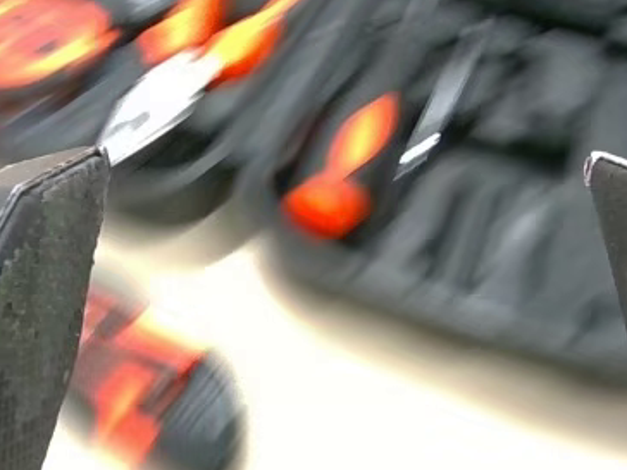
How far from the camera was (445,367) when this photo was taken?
206 mm

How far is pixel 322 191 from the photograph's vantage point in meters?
0.21

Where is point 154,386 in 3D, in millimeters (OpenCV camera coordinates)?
(-45, 43, 195)

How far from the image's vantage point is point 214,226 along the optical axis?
24.3 centimetres

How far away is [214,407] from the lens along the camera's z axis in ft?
0.63

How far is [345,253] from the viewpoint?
211mm

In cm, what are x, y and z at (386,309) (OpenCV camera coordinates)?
(2.2, 2.2, 20.4)

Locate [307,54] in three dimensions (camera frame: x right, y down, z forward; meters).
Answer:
(-0.002, -0.066, 0.247)

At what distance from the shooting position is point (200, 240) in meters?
0.24

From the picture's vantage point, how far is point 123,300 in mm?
220

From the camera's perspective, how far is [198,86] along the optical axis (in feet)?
0.79

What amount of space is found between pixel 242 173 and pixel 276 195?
0.050 feet

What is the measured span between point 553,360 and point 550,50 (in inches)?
5.37

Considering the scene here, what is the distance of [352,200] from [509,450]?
0.280 ft

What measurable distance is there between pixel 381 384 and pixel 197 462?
5.8 centimetres

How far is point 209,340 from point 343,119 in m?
0.09

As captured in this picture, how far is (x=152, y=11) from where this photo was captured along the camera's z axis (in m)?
0.27

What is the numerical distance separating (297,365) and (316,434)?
23 millimetres
